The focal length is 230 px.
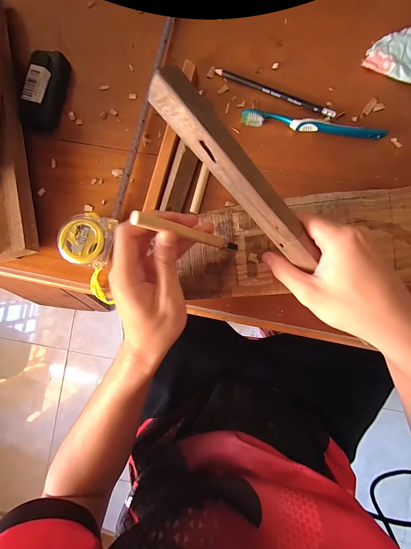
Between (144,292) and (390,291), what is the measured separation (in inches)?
7.75

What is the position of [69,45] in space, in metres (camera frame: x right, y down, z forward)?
(-0.199, -0.335, 0.342)

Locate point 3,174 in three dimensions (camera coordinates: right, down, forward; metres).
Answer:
(-0.257, -0.127, 0.298)

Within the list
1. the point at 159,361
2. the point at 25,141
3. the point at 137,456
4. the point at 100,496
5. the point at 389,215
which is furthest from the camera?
the point at 137,456

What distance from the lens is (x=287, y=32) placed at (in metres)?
0.318

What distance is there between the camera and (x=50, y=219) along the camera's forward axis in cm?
34.6

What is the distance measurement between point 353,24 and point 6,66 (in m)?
0.462

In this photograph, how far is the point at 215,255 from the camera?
0.280m

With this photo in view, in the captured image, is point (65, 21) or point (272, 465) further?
point (65, 21)

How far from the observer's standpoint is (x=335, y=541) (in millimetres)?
200

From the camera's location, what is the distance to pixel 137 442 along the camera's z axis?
0.367 m

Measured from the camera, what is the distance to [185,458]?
31.7 cm

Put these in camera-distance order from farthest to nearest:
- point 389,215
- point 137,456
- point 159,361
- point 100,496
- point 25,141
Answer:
point 137,456, point 25,141, point 100,496, point 389,215, point 159,361

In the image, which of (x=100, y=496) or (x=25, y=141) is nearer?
(x=100, y=496)

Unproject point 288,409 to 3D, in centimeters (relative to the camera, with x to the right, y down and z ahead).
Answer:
(13.3, 21.5, 37.2)

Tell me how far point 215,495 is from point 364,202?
0.365m

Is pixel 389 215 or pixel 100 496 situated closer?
pixel 389 215

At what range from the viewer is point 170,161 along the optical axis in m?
0.309

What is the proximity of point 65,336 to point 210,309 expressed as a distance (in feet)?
3.254

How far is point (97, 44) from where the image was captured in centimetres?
34.0

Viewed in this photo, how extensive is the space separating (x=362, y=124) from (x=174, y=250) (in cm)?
31.2

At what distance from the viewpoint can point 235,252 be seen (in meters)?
0.280

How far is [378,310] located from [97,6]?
54.3 cm
